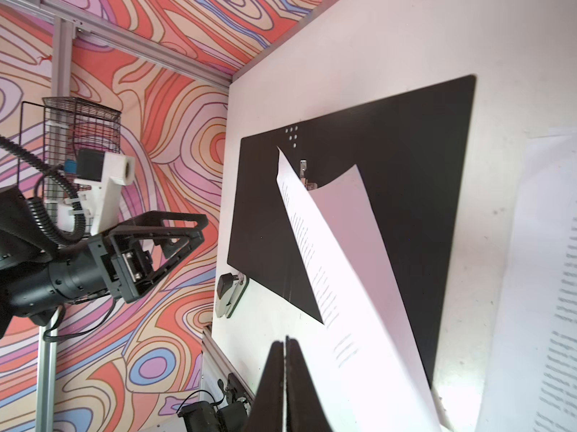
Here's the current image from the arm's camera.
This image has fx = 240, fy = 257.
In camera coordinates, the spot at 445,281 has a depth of 255 millimetres.
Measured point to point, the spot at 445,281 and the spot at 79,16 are 819 millimetres apart.
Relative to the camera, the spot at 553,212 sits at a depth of 200 millimetres.
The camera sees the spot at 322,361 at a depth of 381 millimetres.
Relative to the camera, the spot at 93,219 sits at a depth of 249 millimetres.
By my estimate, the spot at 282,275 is 466 millimetres from the camera.
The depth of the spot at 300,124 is 446 millimetres.
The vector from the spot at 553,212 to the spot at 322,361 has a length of 323 millimetres.
